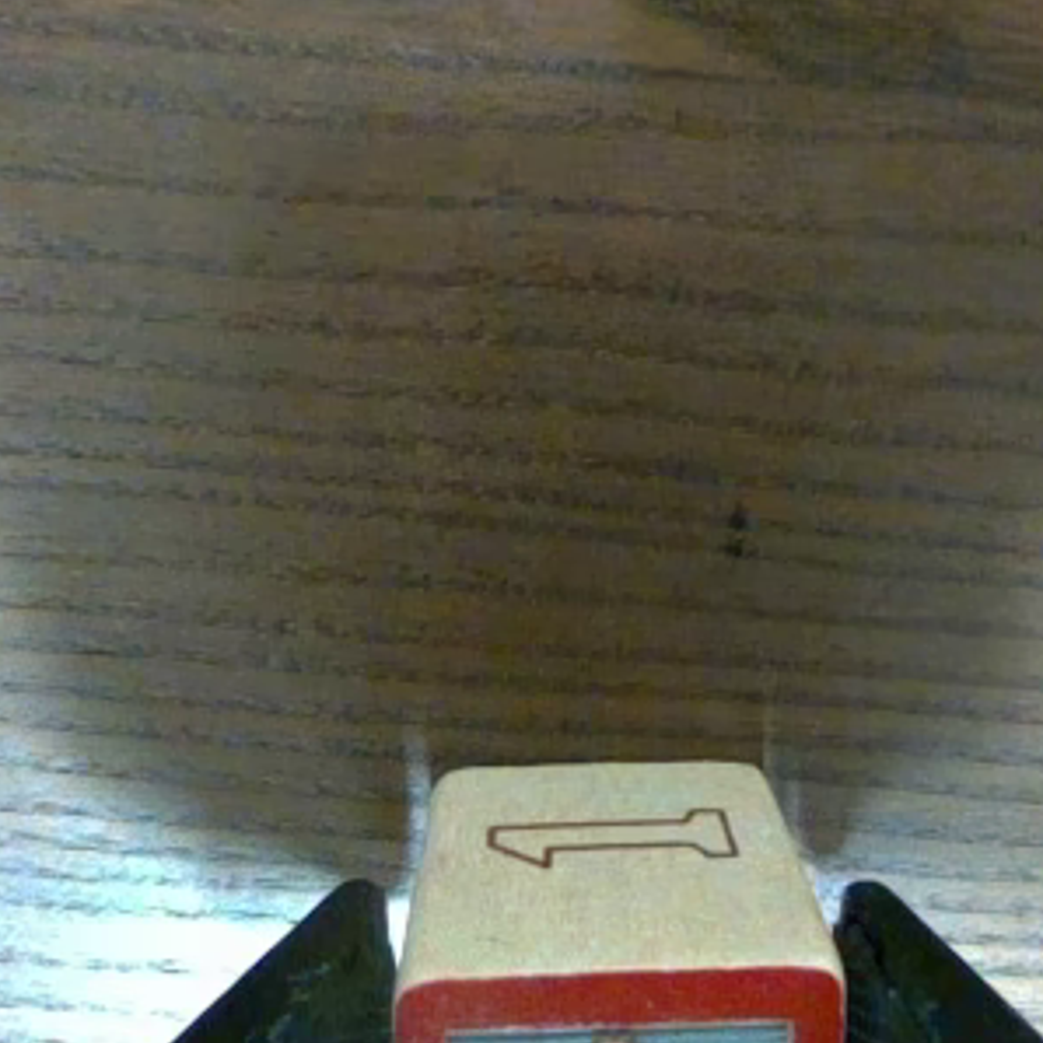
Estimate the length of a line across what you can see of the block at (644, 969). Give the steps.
Real span ~ 2.8 cm
Opposite edges: (404, 969), (838, 969)
Span in pixels = 838 - 404 = 434 px
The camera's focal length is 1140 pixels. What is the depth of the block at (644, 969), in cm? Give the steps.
Distance from the camera = focal length * real span / span in pixels = 1140 * 2.8 / 434 = 7.4 cm
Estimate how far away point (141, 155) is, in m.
0.09
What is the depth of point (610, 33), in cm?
8.5
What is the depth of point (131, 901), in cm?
10.2
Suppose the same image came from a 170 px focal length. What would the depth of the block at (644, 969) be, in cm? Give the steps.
Distance from the camera = focal length * real span / span in pixels = 170 * 2.8 / 434 = 1.1 cm
